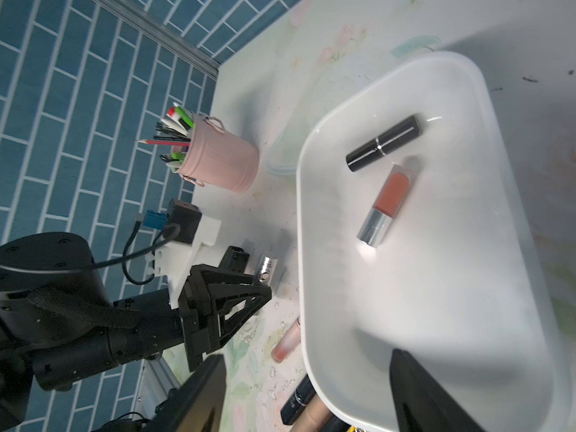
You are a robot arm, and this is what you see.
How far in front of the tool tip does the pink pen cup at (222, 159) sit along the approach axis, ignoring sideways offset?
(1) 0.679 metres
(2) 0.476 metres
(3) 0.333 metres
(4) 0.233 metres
3
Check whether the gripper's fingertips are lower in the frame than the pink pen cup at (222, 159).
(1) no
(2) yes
2
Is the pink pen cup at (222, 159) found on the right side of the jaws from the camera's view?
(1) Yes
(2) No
2
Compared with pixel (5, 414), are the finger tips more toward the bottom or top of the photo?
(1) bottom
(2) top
2
